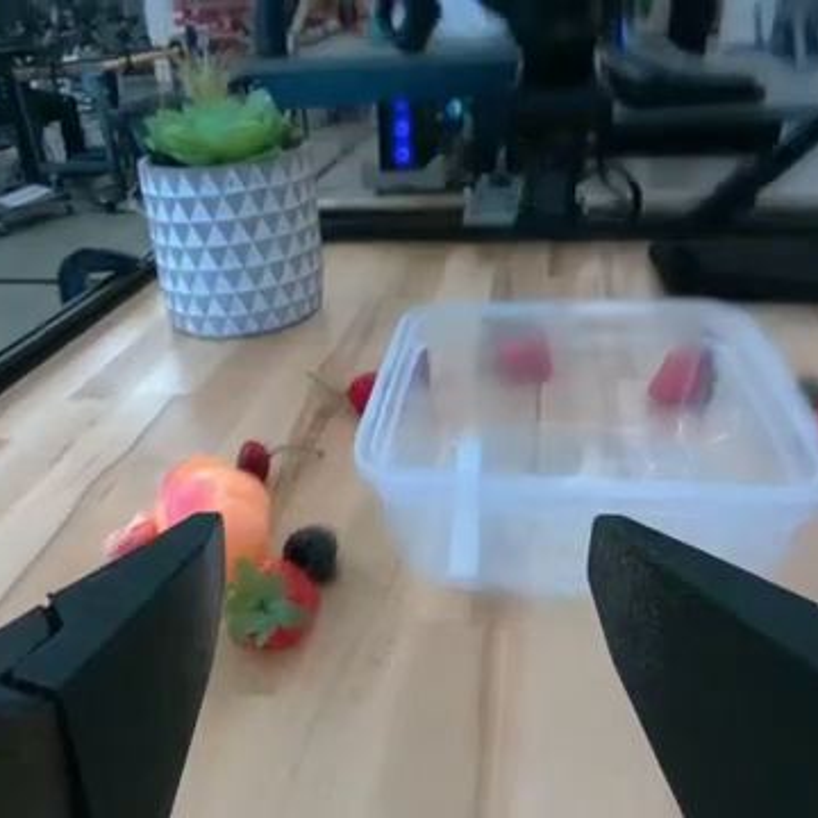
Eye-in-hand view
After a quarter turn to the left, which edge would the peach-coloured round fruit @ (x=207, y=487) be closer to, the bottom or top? bottom
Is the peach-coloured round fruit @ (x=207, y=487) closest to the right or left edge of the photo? left
